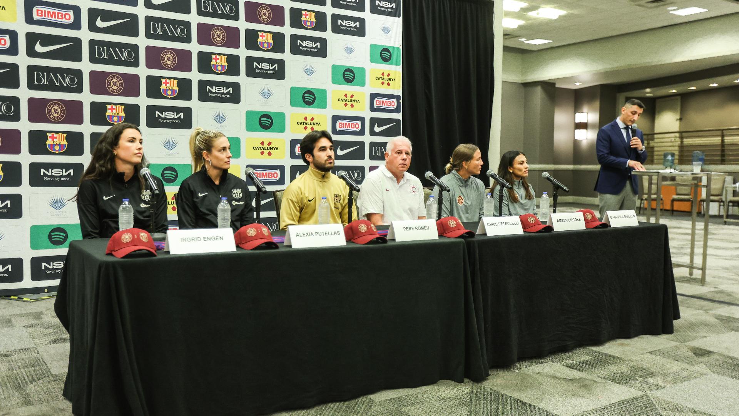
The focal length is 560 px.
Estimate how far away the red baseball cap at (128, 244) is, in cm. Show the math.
Endpoints: (105, 251), (155, 247)
Actual span ≈ 15.4 cm
Apparent span = √((155 - 105)² + (251 - 247)²) = 50 px
Depth = focal length × actual span / apparent span = 560 × 15.4 / 50 = 172.5 cm
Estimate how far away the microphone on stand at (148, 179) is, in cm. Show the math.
Endpoints: (142, 168), (158, 194)
Actual span ≈ 11.8 cm
Apparent span = √((158 - 142)² + (194 - 168)²) = 31 px
Depth = focal length × actual span / apparent span = 560 × 11.8 / 31 = 213.2 cm
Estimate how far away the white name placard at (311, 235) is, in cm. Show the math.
Endpoints: (285, 238), (345, 235)
Actual span ≈ 21.3 cm
Apparent span = √((345 - 285)² + (238 - 235)²) = 60 px
Depth = focal length × actual span / apparent span = 560 × 21.3 / 60 = 198.8 cm
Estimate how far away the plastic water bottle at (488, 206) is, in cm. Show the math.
Endpoints: (488, 192), (488, 217)
Actual span ≈ 14.4 cm
Apparent span = 217 - 192 = 25 px
Depth = focal length × actual span / apparent span = 560 × 14.4 / 25 = 322.6 cm
